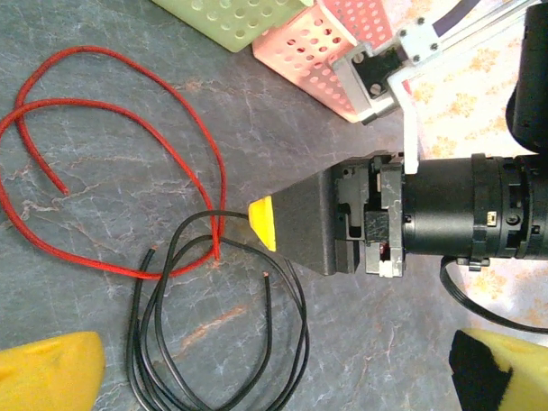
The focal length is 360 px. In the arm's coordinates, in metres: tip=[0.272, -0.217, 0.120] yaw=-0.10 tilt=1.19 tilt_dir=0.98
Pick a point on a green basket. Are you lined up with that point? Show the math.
Green basket: pixel (232, 22)
Where the gripper would land if lowered vertically: (92, 375)
Gap right in the image ≈ 0.033 m
Gap up in the image ≈ 0.261 m
Image right, in the arm's axes = (cos(yaw), sin(yaw)) = (cos(-0.10), sin(-0.10)) = (0.995, -0.100)
Image up, in the arm's axes = (-sin(yaw), cos(yaw)) = (0.100, 0.995)
Move = gap right * image right + gap up * image up = 0.033 * (0.995, -0.100) + 0.261 * (0.100, 0.995) = (0.059, 0.256) m
Goal = tip + move = (0.272, -0.217) + (0.059, 0.256) = (0.331, 0.039) m
Length of the move = sqrt(0.059^2 + 0.256^2) = 0.263 m
Lined up (within 0.02 m)? 0.263 >= 0.02, so no
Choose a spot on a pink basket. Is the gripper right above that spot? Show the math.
Pink basket: pixel (299, 50)
Where the gripper would land if lowered vertically: (92, 375)
Gap right in the image ≈ 0.108 m
Gap up in the image ≈ 0.293 m
Image right, in the arm's axes = (cos(yaw), sin(yaw)) = (cos(-0.10), sin(-0.10)) = (0.995, -0.100)
Image up, in the arm's axes = (-sin(yaw), cos(yaw)) = (0.100, 0.995)
Move = gap right * image right + gap up * image up = 0.108 * (0.995, -0.100) + 0.293 * (0.100, 0.995) = (0.137, 0.281) m
Goal = tip + move = (0.272, -0.217) + (0.137, 0.281) = (0.409, 0.064) m
Length of the move = sqrt(0.137^2 + 0.281^2) = 0.313 m
Lined up (within 0.02 m)? 0.313 >= 0.02, so no
